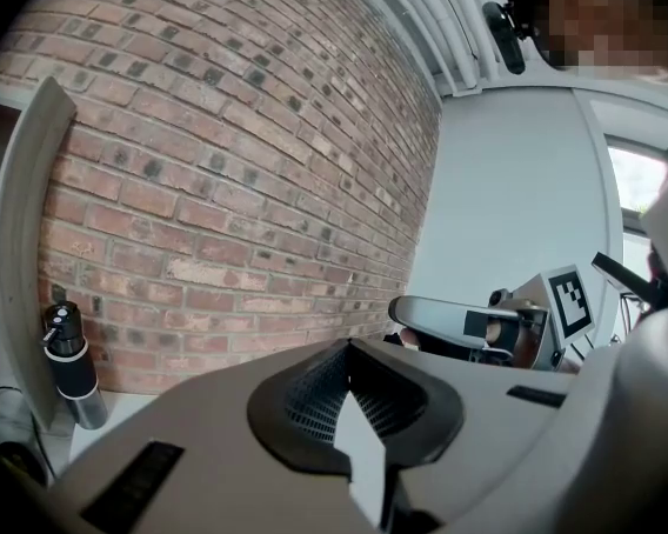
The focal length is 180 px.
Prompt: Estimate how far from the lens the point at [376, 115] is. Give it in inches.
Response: Roughly 22.0 in.

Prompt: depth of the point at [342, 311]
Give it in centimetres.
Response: About 68.3 cm.

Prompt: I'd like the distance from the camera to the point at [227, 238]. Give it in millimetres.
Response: Depth: 366 mm.

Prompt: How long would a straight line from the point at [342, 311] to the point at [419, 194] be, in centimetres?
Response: About 78.8 cm.

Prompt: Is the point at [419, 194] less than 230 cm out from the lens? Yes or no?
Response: Yes.

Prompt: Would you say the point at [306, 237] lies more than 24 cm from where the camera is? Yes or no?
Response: Yes.

